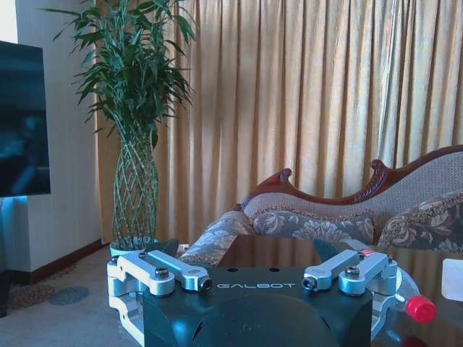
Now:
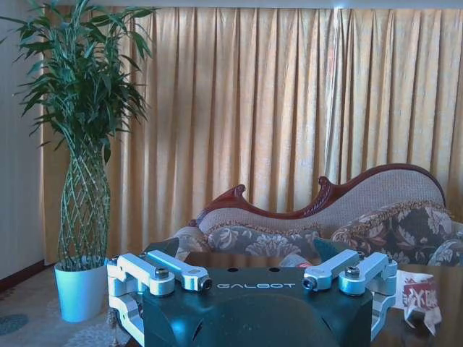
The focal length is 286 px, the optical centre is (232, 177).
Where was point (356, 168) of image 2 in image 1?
[414, 150]
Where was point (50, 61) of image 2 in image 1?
[101, 50]
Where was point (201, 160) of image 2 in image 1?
[245, 145]
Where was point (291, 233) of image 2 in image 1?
[341, 219]
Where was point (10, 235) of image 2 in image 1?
[72, 215]
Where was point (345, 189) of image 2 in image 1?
[402, 174]
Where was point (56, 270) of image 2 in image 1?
[111, 249]
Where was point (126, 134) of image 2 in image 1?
[172, 119]
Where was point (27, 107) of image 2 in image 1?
[82, 96]
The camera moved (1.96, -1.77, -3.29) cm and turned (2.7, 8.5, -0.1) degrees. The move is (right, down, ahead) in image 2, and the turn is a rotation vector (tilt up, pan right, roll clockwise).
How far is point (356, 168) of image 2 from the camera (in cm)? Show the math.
Same point in image 1: (414, 150)
Lens distortion: small
Without the rotation = (414, 150) rotated by (-2.7, -8.5, 0.1) degrees = (359, 165)
Shift in x = 359 - 356 = 3 px, too small to triangulate
Depth ~ 245.1 cm
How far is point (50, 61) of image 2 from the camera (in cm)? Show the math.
Same point in image 1: (101, 50)
Lens distortion: small
Without the rotation = (101, 50) rotated by (-2.7, -8.5, 0.1) degrees = (49, 56)
Shift in y = 56 - 61 = -5 px, too small to triangulate
Depth ~ 165.2 cm
